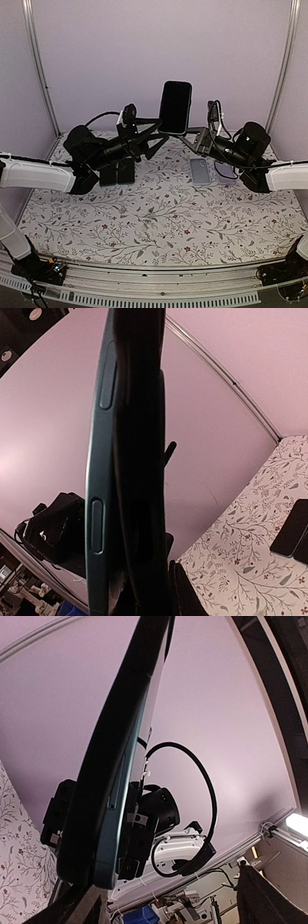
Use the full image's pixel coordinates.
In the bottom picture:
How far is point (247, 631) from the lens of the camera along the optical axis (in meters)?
1.979

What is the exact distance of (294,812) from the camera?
798mm

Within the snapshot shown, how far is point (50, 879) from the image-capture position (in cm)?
52.1

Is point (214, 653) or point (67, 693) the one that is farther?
point (214, 653)

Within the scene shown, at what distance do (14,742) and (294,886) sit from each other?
4.594m

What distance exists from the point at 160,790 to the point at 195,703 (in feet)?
1.631

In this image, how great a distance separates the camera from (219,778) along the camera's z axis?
0.747 metres

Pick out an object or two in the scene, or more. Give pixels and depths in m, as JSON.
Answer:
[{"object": "cased phone", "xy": [106, 802], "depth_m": 0.068}]

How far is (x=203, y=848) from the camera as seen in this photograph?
43.3 centimetres

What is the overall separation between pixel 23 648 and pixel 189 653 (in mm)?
575

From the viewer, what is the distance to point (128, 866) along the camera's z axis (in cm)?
17.4

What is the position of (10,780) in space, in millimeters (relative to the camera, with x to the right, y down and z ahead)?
(-459, 35, 595)

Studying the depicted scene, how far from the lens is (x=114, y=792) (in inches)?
2.73

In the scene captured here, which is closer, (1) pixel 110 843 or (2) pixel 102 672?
(1) pixel 110 843

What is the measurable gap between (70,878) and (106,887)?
0.044ft

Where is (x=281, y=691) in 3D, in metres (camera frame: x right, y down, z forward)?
(1.504, -0.934, 2.179)

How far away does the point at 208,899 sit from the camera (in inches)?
31.38

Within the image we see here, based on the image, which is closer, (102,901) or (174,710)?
(102,901)
